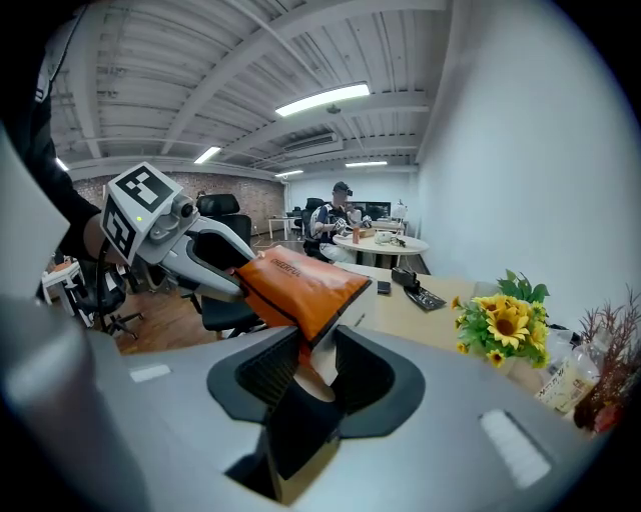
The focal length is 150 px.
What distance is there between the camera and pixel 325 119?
6.844 ft

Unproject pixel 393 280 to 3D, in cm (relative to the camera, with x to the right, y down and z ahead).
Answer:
(32.4, 12.5, 62.6)

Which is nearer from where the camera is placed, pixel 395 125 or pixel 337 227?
pixel 337 227

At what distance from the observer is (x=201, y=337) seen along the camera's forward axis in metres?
1.10

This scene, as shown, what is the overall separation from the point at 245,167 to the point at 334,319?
5735 mm

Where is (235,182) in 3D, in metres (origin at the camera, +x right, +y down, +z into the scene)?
(-2.903, -2.411, 4.531)

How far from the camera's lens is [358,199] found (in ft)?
16.35

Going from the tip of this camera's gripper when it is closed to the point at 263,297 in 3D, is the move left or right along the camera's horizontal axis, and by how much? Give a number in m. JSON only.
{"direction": "left", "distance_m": 0.044}

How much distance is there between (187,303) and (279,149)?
4.39 metres

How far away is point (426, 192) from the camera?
2948 millimetres

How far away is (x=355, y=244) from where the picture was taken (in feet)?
4.31

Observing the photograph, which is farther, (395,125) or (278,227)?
(278,227)

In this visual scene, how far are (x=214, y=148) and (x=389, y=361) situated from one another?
3.71m

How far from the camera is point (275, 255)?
6.42 inches

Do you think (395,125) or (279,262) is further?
(395,125)

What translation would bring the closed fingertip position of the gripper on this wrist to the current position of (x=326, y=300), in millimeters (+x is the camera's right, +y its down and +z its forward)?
(11, -17, 4)

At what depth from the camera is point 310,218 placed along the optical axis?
209.1cm

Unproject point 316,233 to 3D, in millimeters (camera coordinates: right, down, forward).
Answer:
(-44, -253, 2000)

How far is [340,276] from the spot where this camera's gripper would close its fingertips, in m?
0.04

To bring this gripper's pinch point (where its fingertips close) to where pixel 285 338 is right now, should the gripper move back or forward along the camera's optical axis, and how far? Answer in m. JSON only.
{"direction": "back", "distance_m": 0.019}

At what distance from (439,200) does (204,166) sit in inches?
223.57

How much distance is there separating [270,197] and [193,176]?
2.85 m

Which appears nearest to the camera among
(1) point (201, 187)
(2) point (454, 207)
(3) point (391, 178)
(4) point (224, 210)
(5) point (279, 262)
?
(5) point (279, 262)

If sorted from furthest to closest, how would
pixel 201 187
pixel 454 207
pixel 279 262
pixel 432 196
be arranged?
pixel 201 187 > pixel 432 196 > pixel 454 207 > pixel 279 262

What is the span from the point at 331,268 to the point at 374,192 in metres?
5.34

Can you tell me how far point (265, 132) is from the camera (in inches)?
104.63

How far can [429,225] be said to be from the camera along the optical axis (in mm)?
2698
